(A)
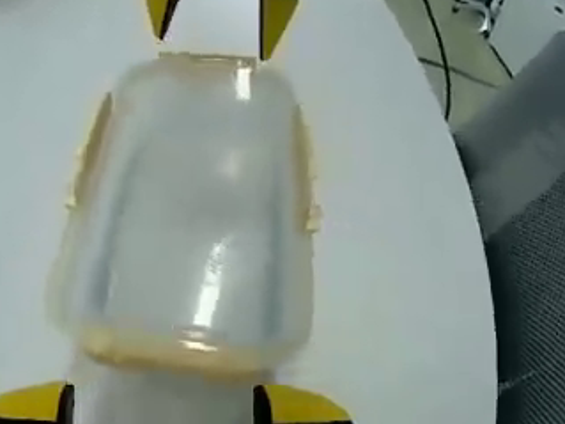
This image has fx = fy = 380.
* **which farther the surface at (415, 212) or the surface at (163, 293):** the surface at (415, 212)
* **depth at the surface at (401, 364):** 9 inches
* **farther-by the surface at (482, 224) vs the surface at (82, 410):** 7 inches
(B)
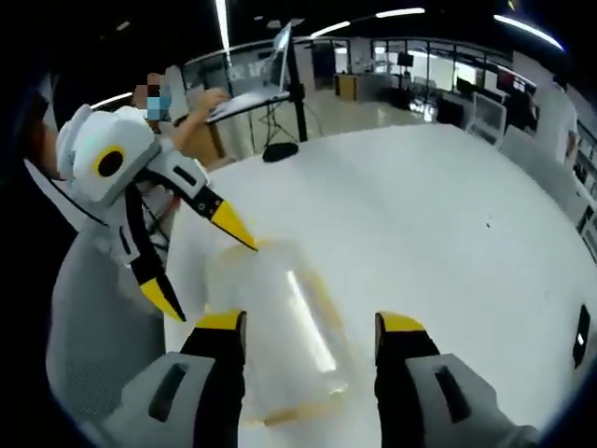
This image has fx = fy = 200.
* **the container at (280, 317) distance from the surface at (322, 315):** 2 inches
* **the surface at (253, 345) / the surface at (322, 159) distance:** 17 inches
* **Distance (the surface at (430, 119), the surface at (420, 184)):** 161 inches
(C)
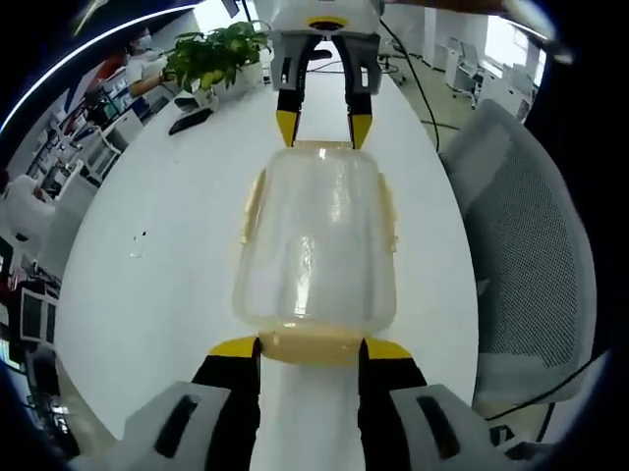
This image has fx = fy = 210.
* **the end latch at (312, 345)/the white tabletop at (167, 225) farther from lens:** the white tabletop
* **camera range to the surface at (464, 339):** 7 inches
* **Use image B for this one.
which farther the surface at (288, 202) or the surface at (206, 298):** the surface at (288, 202)
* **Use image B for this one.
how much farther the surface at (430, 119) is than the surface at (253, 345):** 111 inches
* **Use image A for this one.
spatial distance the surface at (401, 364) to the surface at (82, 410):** 7 inches
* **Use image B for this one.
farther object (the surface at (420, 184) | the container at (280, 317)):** the surface at (420, 184)
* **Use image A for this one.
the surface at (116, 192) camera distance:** 9 inches
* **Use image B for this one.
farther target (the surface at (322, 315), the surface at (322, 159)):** the surface at (322, 159)
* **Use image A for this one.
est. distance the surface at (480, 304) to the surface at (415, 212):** 4 inches
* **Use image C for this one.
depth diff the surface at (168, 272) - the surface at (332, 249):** 3 inches
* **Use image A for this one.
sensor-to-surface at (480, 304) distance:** 10 inches
